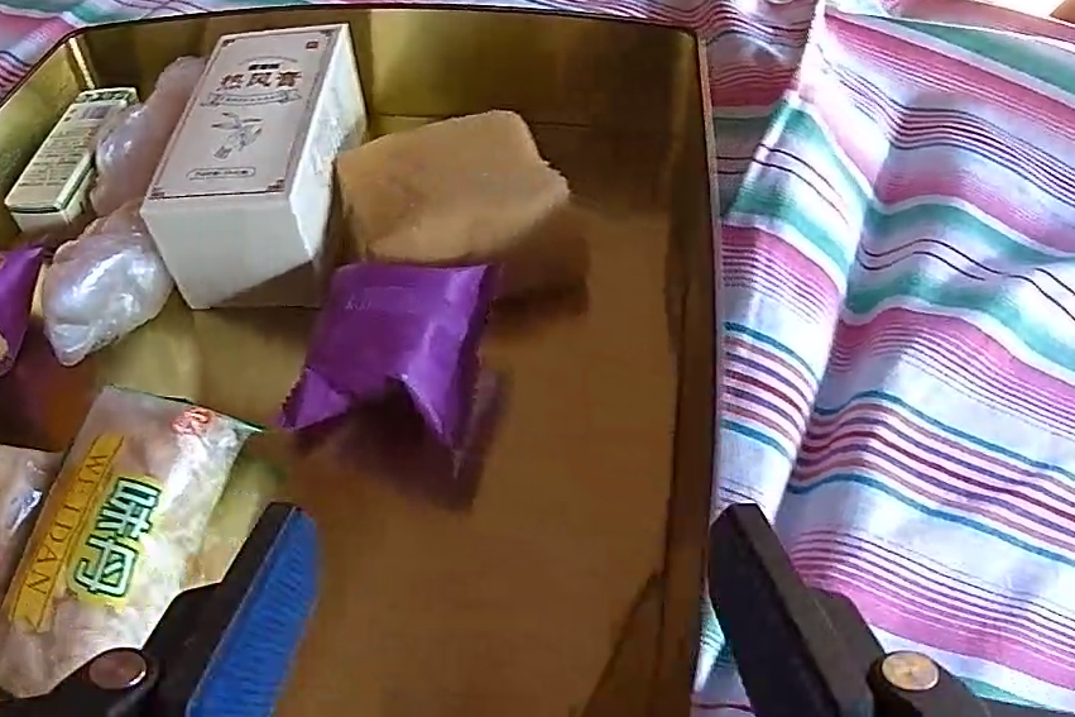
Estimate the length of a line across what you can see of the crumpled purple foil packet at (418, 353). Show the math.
Actual span ~ 4.7 cm
Edge pixels: (312, 332), (478, 366)
Span in the image = sqrt((478 - 312)**2 + (366 - 332)**2) = 169 px
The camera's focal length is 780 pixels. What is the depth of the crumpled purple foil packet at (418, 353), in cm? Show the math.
Depth = focal length * actual span / span in the image = 780 * 4.7 / 169 = 21.7 cm
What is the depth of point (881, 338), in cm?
23.4
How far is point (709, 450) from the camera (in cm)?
16.5
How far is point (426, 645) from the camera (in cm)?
18.4
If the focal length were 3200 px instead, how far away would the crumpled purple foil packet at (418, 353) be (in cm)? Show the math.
Depth = focal length * actual span / span in the image = 3200 * 4.7 / 169 = 89.0 cm
